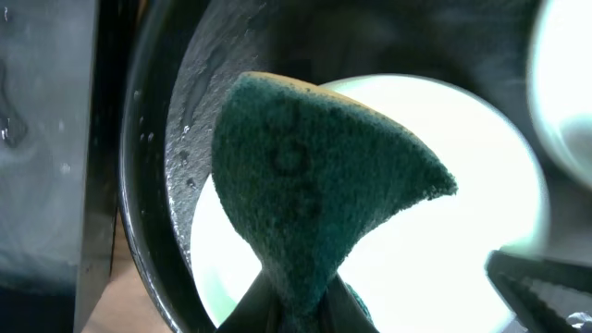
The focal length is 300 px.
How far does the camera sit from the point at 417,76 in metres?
0.15

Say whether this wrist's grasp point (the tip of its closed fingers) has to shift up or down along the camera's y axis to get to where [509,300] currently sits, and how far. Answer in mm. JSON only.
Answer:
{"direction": "down", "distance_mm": 41}

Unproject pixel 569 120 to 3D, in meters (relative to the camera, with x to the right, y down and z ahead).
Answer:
(0.150, -0.026, 0.165)

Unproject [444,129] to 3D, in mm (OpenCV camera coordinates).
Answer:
(78, -20, 160)

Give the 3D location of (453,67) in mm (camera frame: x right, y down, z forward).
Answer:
(81, -52, 155)

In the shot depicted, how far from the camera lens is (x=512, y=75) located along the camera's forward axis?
0.16 m

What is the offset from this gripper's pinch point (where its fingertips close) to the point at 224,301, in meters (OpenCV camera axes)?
(-0.042, 0.044, 0.079)

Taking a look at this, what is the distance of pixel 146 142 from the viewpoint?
14.7 cm

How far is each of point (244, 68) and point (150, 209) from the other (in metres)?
0.09

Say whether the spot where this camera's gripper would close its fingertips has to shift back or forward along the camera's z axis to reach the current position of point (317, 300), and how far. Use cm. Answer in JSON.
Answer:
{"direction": "back", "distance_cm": 2.5}

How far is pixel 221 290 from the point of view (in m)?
0.17

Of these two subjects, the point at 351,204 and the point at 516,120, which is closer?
the point at 351,204

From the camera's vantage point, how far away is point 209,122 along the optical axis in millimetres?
157

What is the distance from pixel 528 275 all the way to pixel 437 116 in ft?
0.33

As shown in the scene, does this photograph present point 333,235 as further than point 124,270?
No

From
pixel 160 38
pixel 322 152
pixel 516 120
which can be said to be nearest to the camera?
pixel 322 152

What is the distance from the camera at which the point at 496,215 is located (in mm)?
176

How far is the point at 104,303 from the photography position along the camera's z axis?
0.18 m

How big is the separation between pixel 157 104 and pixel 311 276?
11.9cm

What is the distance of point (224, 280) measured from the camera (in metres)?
0.17

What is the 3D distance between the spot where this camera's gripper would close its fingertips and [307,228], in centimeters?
3.4

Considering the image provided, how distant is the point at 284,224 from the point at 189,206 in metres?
0.12

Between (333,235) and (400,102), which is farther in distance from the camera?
(400,102)

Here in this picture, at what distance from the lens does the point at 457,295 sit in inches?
7.48

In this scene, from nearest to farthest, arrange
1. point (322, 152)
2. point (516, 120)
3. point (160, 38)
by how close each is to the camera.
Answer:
point (322, 152), point (160, 38), point (516, 120)

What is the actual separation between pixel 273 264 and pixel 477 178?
0.15 meters
